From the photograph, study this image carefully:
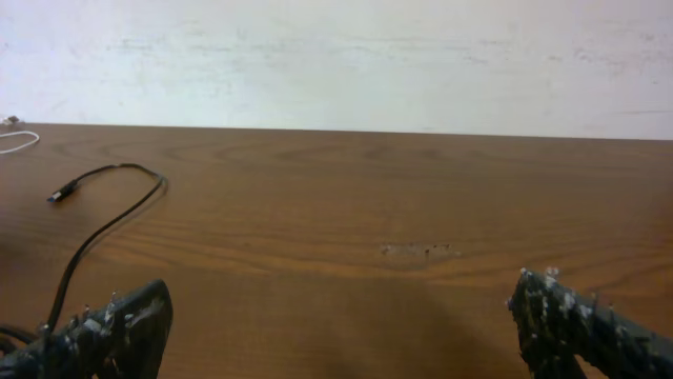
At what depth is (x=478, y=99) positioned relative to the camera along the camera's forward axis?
0.56 metres

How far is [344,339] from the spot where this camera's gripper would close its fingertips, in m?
0.19

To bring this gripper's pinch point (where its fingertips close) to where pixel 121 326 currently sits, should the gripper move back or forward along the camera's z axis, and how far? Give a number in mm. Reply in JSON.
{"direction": "back", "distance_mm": 21}

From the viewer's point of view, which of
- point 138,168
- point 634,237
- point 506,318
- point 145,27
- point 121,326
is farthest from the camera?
point 145,27

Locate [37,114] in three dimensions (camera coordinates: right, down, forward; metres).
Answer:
(-0.572, -0.142, 0.653)

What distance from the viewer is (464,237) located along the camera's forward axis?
366mm

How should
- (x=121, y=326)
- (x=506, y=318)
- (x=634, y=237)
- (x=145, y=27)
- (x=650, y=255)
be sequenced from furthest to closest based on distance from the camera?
(x=145, y=27), (x=634, y=237), (x=650, y=255), (x=506, y=318), (x=121, y=326)

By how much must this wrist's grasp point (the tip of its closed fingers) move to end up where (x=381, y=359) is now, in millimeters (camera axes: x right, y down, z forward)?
(36, 92, 157)

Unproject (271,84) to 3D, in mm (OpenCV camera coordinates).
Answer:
(-104, -175, 579)

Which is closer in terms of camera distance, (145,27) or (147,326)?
(147,326)

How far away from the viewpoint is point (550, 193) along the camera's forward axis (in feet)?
1.43

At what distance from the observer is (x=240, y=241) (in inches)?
14.42

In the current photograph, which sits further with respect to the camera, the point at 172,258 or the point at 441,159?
the point at 441,159

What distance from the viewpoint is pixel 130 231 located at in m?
0.38

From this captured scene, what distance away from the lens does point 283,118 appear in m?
0.61

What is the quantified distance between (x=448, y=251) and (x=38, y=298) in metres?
0.39

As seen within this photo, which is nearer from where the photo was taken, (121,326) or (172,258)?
(121,326)

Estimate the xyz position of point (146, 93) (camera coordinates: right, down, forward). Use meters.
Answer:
(-0.335, -0.170, 0.608)

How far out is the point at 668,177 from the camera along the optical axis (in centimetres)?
46.4

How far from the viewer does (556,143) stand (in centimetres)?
55.7

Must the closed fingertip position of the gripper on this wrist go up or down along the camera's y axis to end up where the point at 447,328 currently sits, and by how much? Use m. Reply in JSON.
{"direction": "down", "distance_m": 0.078}

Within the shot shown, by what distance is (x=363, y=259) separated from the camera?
1.117ft

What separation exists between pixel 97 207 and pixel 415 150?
448 millimetres

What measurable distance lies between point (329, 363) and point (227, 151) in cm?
39.2

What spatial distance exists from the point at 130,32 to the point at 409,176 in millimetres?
508

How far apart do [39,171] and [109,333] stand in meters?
0.58

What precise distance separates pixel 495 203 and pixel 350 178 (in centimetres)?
18.6
